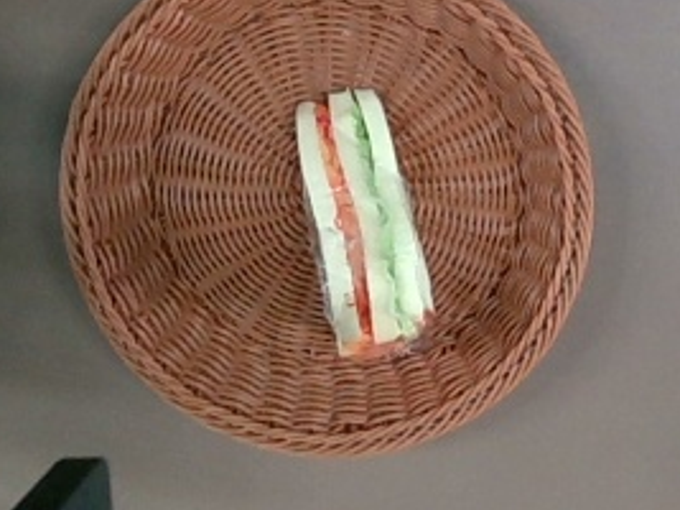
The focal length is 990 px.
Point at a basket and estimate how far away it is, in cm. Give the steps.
Pixel: (174, 276)
Opposite edges: (59, 195), (592, 195)
Apparent size = 592 - 59 = 533 px
Real size: about 29.5 cm
Distance = focal length * real size / apparent size = 990 * 29.5 / 533 = 54.8 cm
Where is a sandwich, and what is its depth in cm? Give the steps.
Pixel: (362, 223)
Opposite edges: (315, 230), (411, 207)
Apparent size = sqrt((411 - 315)^2 + (230 - 207)^2) = 99 px
Real size: about 5.1 cm
Distance = focal length * real size / apparent size = 990 * 5.1 / 99 = 51.0 cm
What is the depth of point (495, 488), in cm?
62.8
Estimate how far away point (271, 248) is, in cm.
59.0
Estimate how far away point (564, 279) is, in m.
0.544
